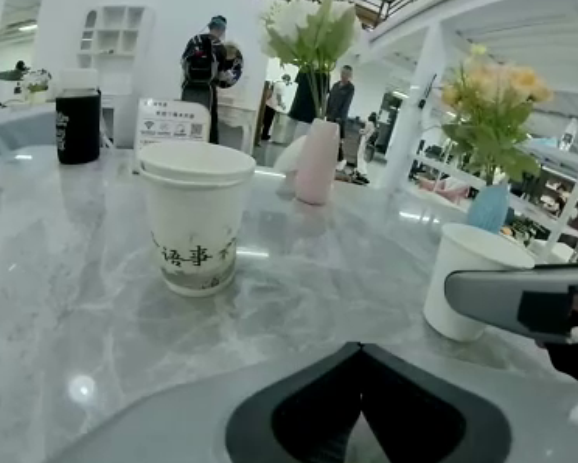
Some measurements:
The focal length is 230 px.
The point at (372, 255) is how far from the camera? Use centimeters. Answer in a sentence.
That's 25.5 centimetres.
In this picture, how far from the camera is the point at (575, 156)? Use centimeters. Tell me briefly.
65.3 centimetres or so.
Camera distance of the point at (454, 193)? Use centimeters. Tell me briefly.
Around 276.9 centimetres.
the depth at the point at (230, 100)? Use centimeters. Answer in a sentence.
The camera is 298.6 centimetres from the point at (230, 100).
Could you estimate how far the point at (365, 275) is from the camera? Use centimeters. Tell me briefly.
Roughly 21.9 centimetres from the viewpoint.
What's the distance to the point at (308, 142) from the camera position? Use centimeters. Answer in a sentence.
It's roughly 33.6 centimetres from the lens.
